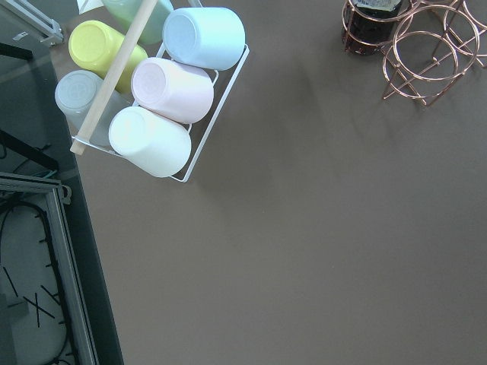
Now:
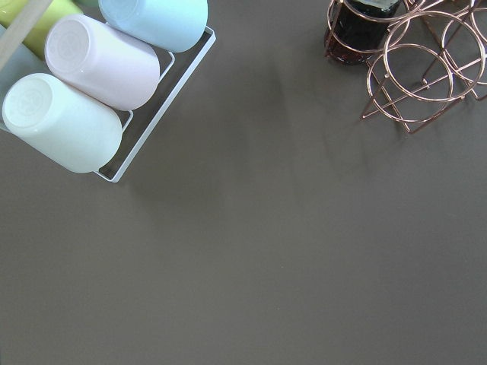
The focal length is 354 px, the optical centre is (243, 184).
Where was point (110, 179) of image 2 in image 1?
[181, 180]
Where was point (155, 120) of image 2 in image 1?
[210, 126]
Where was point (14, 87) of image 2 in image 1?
[115, 120]
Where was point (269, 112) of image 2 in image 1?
[303, 106]
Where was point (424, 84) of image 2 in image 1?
[435, 61]
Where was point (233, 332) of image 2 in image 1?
[298, 289]
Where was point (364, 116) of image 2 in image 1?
[384, 97]
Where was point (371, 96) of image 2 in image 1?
[388, 80]
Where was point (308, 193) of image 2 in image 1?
[345, 169]
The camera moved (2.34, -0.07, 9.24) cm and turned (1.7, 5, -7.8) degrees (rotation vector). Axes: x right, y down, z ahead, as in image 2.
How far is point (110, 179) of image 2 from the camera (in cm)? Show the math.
Match in image 1: (181, 180)
Lens distortion: small
With the camera's turn undone = (181, 180) rotated by (-1.7, -5, 7.8) degrees = (149, 180)
Disparity in x = 149 − 110 = 39 px
Pixels from centre = 149 − 243 = -94 px
Depth = (focal length × move right − pixels from centre × move ahead) / disparity = (354 × 2.34 − (-94) × 9.24) / 39 = (828.36 − (-868.56)) / 39 = 1696.92 / 39 = 43.5 cm
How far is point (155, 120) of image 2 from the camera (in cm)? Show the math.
Match in image 1: (210, 126)
Lens distortion: small
With the camera's turn undone = (210, 126) rotated by (-1.7, -5, 7.8) degrees = (186, 130)
Disparity in x = 186 − 155 = 31 px
Pixels from centre = 186 − 243 = -57 px
Depth = (focal length × move right − pixels from centre × move ahead) / disparity = (354 × 2.34 − (-57) × 9.24) / 31 = (828.36 − (-526.68)) / 31 = 1355.04 / 31 = 43.7 cm
